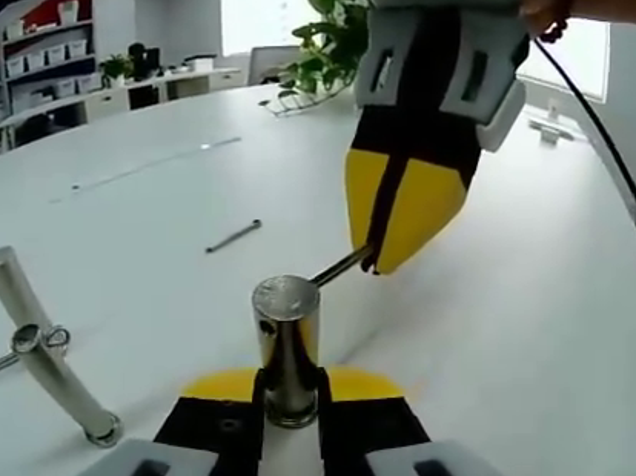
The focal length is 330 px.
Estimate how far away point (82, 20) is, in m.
3.598
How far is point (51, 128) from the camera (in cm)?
297.3
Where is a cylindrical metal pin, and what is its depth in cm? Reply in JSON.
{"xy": [286, 300], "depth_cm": 9.3}
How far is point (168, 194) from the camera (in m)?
0.317
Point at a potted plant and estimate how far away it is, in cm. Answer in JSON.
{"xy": [334, 42], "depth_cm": 64.6}
